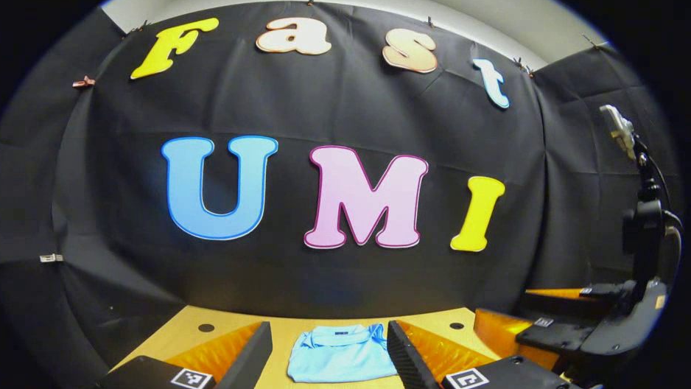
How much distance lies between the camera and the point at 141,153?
459 mm

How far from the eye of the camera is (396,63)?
2.197 ft

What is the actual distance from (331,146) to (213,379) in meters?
0.612

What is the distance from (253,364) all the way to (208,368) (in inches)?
1.12

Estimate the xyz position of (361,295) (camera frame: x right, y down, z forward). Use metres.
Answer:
(0.055, 0.362, 0.679)

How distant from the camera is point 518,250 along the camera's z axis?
0.770 metres

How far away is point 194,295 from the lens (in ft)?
1.828

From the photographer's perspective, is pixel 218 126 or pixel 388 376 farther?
pixel 218 126

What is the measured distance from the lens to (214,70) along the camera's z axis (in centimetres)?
51.8

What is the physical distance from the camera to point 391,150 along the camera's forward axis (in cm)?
66.5

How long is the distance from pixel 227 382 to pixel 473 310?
3.373 feet

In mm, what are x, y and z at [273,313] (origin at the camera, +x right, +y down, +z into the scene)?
(-226, 426, 624)

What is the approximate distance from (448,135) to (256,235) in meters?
0.691

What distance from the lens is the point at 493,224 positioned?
2.463ft

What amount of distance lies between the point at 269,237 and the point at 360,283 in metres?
0.322

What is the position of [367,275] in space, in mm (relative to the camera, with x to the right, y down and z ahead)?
(70, 282, 674)

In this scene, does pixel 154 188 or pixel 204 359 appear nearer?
pixel 204 359

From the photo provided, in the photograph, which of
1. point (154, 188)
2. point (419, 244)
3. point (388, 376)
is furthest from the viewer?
point (419, 244)

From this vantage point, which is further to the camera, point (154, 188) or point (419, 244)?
point (419, 244)

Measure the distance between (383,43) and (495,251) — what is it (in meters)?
0.969

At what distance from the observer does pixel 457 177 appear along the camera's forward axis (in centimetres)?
71.8

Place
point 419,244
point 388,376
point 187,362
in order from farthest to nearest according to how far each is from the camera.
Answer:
point 419,244
point 388,376
point 187,362

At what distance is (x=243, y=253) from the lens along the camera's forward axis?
58.8 centimetres
